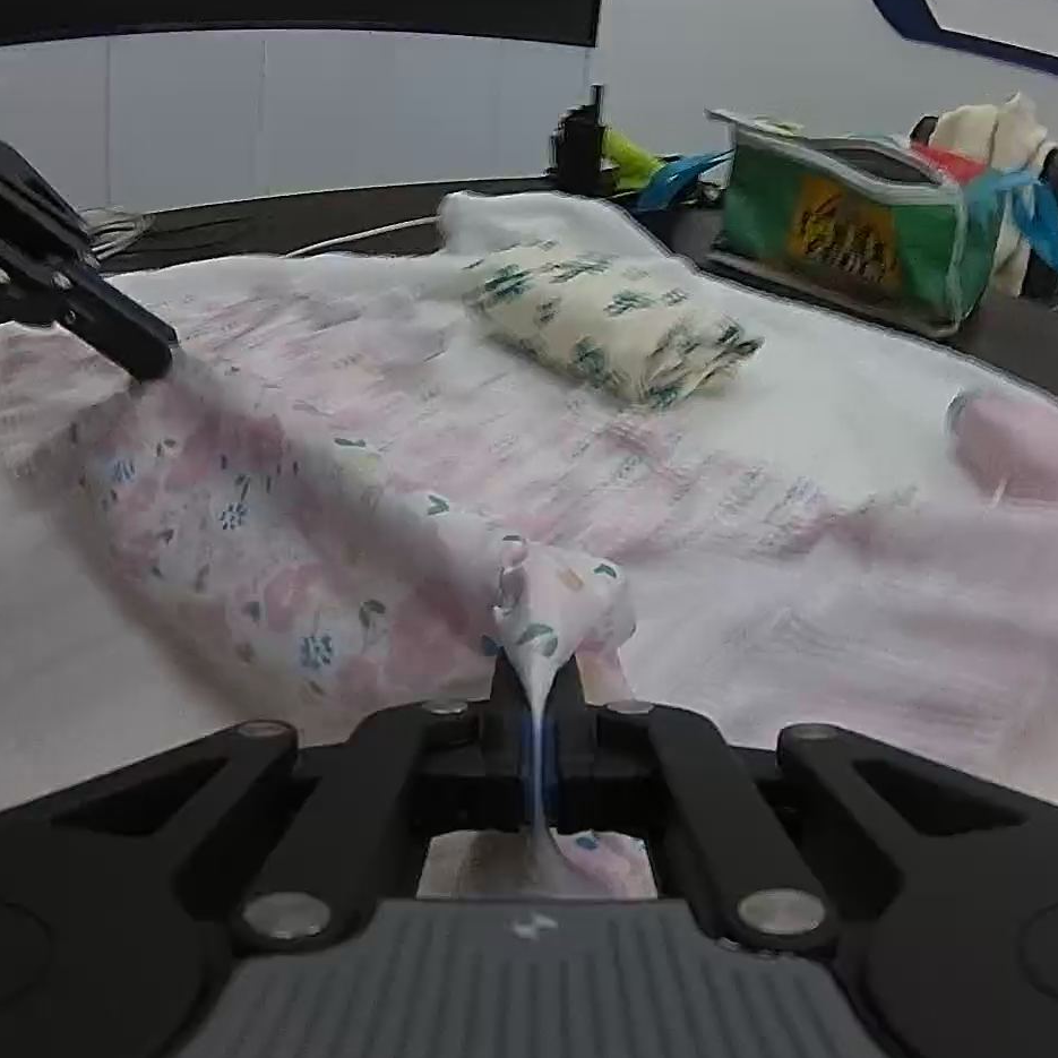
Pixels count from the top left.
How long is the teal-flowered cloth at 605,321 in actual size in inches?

7.0 inches

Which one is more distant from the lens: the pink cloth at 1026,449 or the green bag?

the green bag

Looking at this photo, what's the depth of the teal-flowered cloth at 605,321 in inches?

19.0 inches

